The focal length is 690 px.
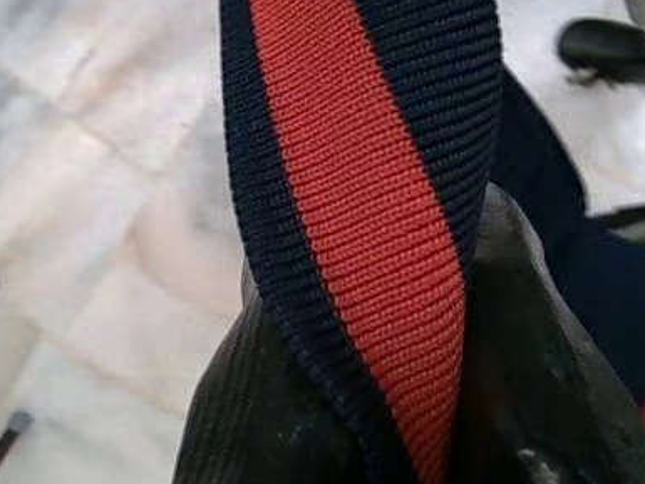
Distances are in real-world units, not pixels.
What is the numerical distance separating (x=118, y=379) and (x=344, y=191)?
963mm

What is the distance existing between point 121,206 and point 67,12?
12.13 inches

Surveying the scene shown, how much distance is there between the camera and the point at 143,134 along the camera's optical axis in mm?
961

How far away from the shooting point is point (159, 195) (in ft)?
3.126

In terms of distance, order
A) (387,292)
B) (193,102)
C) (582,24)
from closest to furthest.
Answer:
1. (387,292)
2. (582,24)
3. (193,102)

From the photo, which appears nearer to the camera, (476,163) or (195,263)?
(476,163)

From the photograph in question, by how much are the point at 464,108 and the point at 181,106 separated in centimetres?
93.2

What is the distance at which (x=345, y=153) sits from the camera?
5.9cm

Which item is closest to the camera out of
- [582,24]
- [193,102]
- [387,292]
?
[387,292]

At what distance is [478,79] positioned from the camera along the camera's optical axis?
6.0 cm

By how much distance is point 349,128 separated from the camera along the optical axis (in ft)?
0.194

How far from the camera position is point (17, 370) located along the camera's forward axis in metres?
0.995

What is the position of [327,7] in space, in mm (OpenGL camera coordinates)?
(0, 22, -61)

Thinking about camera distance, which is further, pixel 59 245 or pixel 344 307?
pixel 59 245

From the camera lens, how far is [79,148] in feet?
3.228

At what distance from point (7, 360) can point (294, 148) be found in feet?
3.470

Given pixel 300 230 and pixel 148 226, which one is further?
pixel 148 226

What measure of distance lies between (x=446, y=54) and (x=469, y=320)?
0.024m

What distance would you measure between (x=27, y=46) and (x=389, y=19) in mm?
1085

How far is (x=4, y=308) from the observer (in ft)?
3.294

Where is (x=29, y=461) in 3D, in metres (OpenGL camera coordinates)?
(-0.413, -0.308, -0.985)

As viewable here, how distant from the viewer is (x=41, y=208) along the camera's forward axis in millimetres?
995

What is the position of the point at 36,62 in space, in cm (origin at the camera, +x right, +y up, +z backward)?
(-42.9, 26.8, -100.4)
